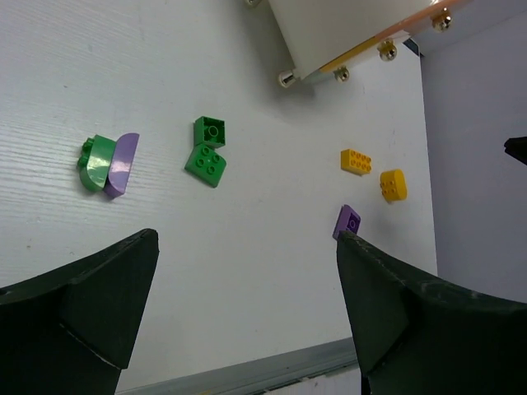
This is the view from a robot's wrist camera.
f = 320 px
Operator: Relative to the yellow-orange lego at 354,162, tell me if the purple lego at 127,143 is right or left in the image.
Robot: left
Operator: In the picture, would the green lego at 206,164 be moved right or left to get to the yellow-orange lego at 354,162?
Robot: right
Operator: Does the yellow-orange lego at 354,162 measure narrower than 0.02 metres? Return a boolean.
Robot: false
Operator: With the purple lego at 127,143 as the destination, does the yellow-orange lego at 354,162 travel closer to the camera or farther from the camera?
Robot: closer
